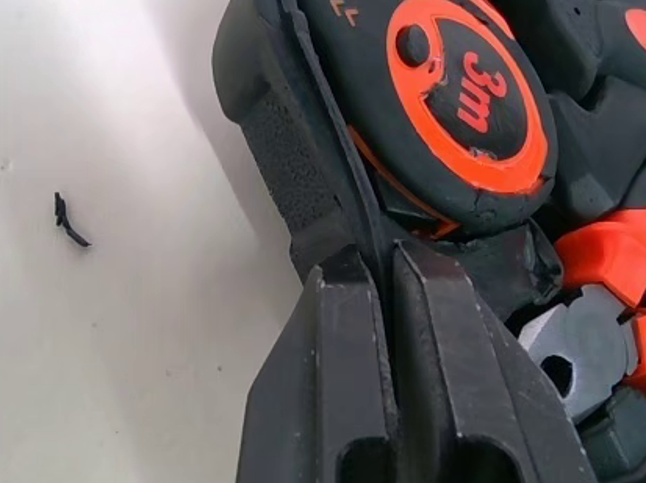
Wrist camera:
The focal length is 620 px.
### Next, the distance between the spot at pixel (316, 103) and the spot at pixel (230, 178). Use metres.
That's roughly 0.049m.

### Quick one: depth of the spot at pixel (230, 178)? Use metres.
Estimated at 0.144m.

### The spot at pixel (3, 352) — depth? Use metres.
Roughly 0.111m.

### Estimate the depth separation of the spot at pixel (39, 383) relative to the spot at pixel (437, 266). Use metres.
The spot at pixel (39, 383) sits 0.023m further back.

### i need the depth for the spot at pixel (294, 313)
Use metres.
Close to 0.080m.

### Compute the norm of the vector from the spot at pixel (124, 275) to the spot at pixel (294, 313). Use metres.
Just about 0.058m.

### Depth reading at the spot at pixel (316, 103)? Use metres.
I'd estimate 0.100m.

